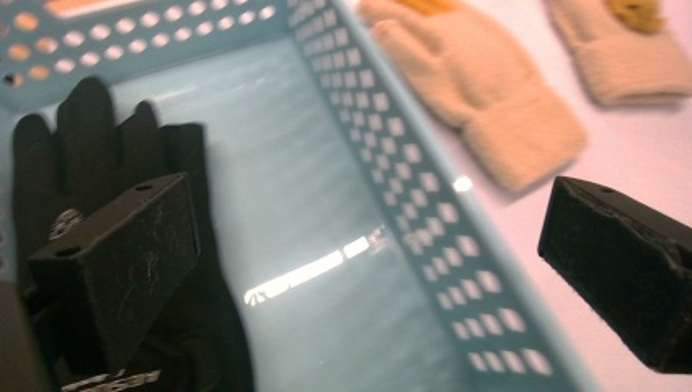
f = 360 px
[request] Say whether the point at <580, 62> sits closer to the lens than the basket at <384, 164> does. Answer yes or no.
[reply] no
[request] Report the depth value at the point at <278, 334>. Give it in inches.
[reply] 7 in
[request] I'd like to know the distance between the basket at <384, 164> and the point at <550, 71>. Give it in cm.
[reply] 18 cm
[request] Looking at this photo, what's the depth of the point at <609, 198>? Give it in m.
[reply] 0.07 m
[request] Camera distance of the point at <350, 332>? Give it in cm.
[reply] 18 cm
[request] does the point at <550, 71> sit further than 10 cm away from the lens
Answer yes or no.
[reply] yes
